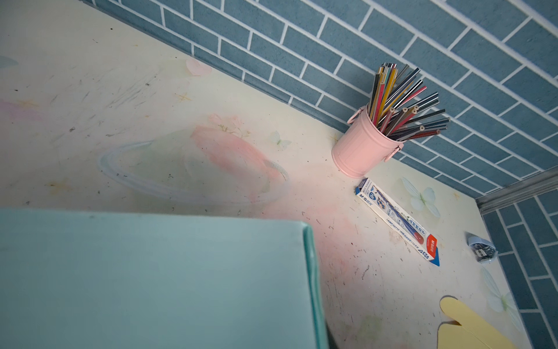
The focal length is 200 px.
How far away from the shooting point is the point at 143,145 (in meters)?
0.300

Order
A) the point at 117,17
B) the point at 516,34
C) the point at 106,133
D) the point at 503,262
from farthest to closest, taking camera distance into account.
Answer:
1. the point at 503,262
2. the point at 117,17
3. the point at 516,34
4. the point at 106,133

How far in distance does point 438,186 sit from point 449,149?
0.317 ft

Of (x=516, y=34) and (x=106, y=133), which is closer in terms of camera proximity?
(x=106, y=133)

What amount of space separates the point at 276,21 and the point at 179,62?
8.48 inches

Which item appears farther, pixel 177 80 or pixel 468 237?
pixel 468 237

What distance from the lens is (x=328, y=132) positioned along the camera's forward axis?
478mm

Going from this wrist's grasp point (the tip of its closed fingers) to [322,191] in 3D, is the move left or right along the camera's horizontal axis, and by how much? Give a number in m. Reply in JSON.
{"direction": "right", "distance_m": 0.077}

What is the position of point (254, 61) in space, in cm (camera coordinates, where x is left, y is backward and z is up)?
(6.7, -44.6, 25.7)

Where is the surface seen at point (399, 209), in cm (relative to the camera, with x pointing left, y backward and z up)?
(-24.1, -41.2, -5.2)

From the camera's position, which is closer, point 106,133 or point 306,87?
point 106,133

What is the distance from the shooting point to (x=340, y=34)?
37.2 cm

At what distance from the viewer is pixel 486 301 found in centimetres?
39.7

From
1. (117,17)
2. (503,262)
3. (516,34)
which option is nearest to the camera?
(516,34)

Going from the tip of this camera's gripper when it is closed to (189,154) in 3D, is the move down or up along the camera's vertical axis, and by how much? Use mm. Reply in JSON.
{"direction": "up", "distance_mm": 92}

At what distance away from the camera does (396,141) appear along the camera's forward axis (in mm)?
340

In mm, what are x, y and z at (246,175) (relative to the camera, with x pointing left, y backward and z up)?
(65, -339, 10)

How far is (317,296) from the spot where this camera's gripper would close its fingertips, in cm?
5.5

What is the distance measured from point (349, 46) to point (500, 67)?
0.270 meters

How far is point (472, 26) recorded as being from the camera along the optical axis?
32.4cm

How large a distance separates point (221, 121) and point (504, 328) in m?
0.662

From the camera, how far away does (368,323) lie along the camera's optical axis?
292 mm

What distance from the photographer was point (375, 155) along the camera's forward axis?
0.368 m

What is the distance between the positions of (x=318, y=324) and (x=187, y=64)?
497 mm

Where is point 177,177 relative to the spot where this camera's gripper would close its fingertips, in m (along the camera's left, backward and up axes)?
(0.158, -0.201, 0.057)

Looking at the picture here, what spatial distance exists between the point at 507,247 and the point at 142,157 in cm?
86.3

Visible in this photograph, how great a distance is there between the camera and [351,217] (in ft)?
1.230
